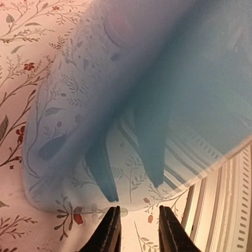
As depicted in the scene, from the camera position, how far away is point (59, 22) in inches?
9.73

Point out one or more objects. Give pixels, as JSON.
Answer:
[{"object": "plastic container", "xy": [172, 88]}]

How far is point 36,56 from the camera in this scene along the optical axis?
199mm

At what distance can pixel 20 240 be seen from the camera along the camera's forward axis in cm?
10.7

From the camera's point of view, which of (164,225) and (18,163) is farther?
(18,163)

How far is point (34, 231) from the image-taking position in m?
0.116

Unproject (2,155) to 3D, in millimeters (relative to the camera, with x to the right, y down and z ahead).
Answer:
(-111, 27, 134)

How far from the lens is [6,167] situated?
131 millimetres

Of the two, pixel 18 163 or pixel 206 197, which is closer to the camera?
pixel 18 163

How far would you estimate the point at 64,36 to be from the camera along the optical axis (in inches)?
9.27

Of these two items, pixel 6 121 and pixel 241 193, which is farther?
pixel 241 193

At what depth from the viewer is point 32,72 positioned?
0.186m

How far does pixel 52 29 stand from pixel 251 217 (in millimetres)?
427

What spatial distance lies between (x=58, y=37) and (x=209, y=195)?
302mm

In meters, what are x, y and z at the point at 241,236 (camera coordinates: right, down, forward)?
(0.161, 0.160, 0.183)

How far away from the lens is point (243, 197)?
0.723 feet

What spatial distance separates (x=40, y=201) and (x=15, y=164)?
4.0 centimetres

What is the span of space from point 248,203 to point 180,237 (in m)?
0.242
